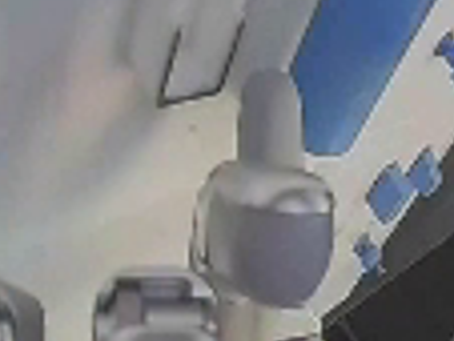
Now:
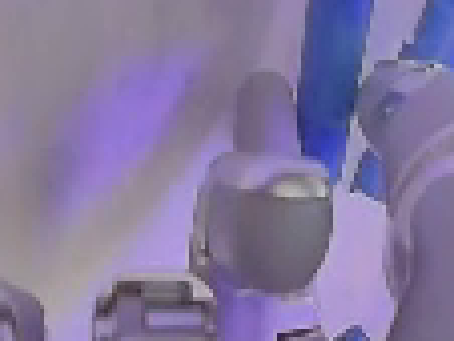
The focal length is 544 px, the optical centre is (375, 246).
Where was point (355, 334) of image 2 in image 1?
hidden
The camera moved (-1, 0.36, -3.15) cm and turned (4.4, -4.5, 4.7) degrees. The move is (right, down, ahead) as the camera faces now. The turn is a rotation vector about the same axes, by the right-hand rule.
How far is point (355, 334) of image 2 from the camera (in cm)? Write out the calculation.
In image 1: hidden, so can't triangulate
Estimated depth ≈ 36.2 cm
